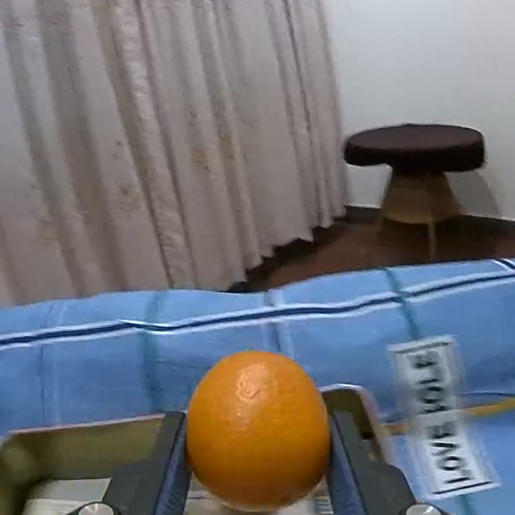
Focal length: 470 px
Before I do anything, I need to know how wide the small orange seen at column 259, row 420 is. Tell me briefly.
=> The small orange seen at column 259, row 420: about 3.3 cm.
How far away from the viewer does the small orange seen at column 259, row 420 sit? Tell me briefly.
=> The camera is 10.2 cm from the small orange seen at column 259, row 420.
